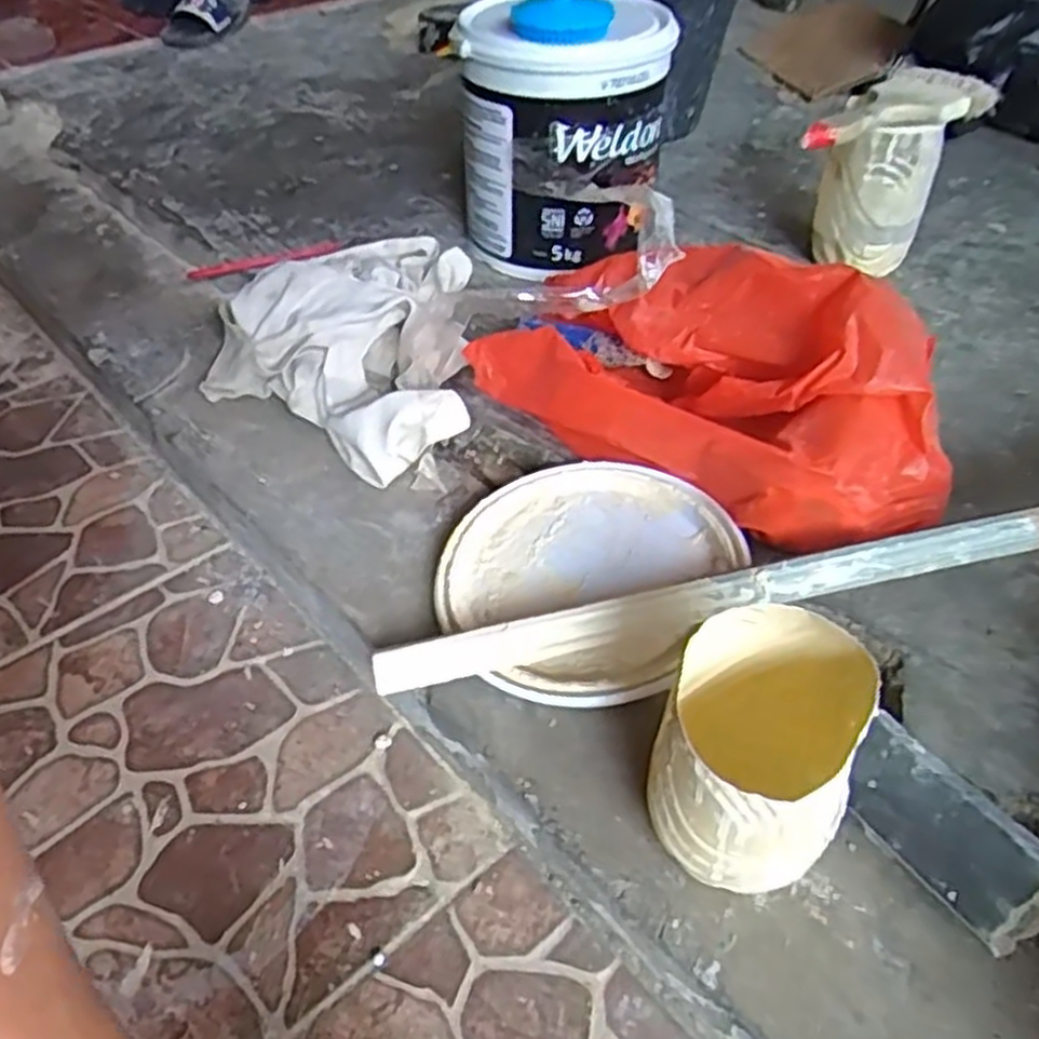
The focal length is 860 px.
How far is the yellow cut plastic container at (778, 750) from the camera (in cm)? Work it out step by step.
Opposite edges: (802, 607), (709, 887)
True size ≈ 12.6 cm
Size in pixels = sqrt((802 - 709)^2 + (887 - 607)^2) = 295 px
Distance from the camera = focal length * true size / size in pixels = 860 * 12.6 / 295 = 36.7 cm
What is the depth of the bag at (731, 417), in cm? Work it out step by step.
Opposite edges: (506, 331), (931, 525)
True size ≈ 30.3 cm
Size in pixels = sqrt((931 - 506)^2 + (525 - 331)^2) = 467 px
Distance from the camera = focal length * true size / size in pixels = 860 * 30.3 / 467 = 55.8 cm
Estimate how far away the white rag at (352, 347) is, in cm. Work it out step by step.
Opposite edges: (209, 367), (462, 367)
True size ≈ 19.3 cm
Size in pixels = 462 - 209 = 253 px
Distance from the camera = focal length * true size / size in pixels = 860 * 19.3 / 253 = 65.6 cm
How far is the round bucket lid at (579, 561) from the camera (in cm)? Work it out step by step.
Opposite edges: (437, 563), (750, 563)
True size ≈ 18.1 cm
Size in pixels = 750 - 437 = 313 px
Distance from the camera = focal length * true size / size in pixels = 860 * 18.1 / 313 = 49.7 cm
